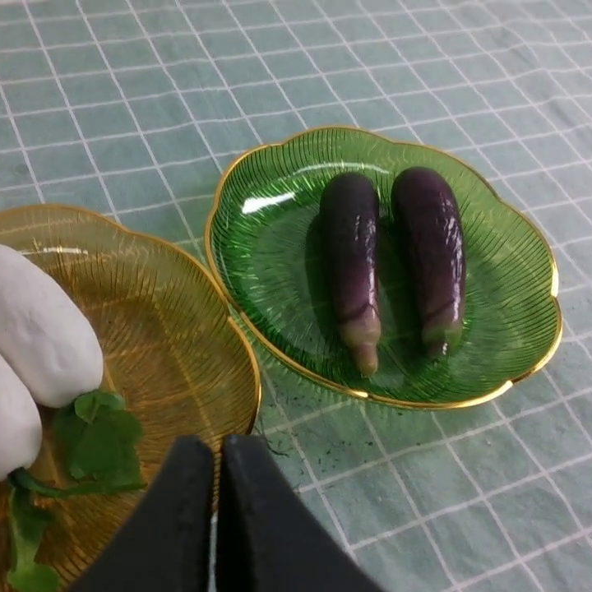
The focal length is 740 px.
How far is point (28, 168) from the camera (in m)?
0.561
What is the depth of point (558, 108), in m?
0.724
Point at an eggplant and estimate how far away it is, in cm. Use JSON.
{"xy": [425, 206], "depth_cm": 54.3}
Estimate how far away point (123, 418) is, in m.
0.423
